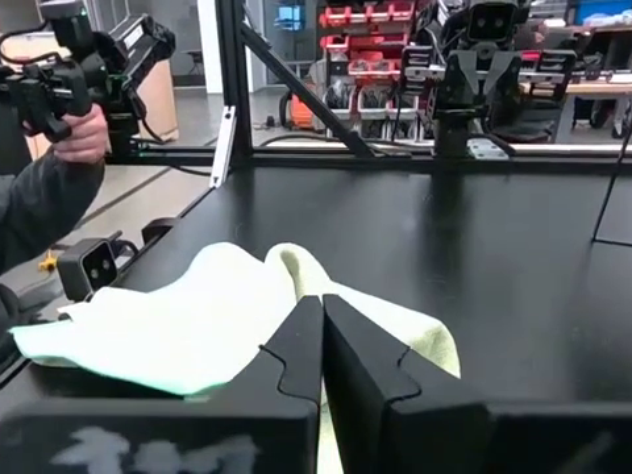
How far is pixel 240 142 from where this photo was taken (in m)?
0.73

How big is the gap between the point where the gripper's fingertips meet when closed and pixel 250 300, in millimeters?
180

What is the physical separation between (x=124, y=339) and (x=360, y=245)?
0.27 m

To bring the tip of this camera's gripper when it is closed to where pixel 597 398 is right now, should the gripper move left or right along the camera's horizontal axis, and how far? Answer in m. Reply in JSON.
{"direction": "right", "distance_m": 0.176}

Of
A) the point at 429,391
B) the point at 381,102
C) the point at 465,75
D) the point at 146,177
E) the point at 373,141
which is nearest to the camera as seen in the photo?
the point at 429,391

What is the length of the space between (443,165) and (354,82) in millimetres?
1552

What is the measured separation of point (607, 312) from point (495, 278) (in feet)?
0.28

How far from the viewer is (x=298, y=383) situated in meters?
0.06

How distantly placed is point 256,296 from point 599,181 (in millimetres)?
582

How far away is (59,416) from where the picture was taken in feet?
0.11

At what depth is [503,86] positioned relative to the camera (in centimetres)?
49.8

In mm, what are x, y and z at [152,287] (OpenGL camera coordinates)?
(-155, -48, -390)

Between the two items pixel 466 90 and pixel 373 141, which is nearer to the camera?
pixel 466 90

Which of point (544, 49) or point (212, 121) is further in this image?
point (212, 121)

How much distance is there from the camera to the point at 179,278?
37.9 centimetres

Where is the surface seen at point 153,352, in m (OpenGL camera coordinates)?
(-0.108, -0.076, -0.273)

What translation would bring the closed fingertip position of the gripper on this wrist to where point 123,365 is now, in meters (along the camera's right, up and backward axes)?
(-0.126, -0.064, -0.156)

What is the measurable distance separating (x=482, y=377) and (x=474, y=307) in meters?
0.08

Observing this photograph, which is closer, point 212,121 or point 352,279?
point 352,279

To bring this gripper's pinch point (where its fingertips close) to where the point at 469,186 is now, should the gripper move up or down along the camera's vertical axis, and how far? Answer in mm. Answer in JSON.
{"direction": "up", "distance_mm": 91}

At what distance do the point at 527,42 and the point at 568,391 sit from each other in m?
0.43

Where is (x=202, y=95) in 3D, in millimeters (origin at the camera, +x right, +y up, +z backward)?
(-1088, 1345, -3973)

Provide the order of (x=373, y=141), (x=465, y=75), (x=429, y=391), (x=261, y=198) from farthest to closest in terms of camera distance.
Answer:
(x=373, y=141), (x=261, y=198), (x=465, y=75), (x=429, y=391)

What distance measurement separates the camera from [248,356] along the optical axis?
23.8 cm

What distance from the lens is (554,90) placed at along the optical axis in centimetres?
50.8

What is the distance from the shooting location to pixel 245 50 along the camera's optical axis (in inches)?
26.69

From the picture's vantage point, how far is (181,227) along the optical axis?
511 millimetres
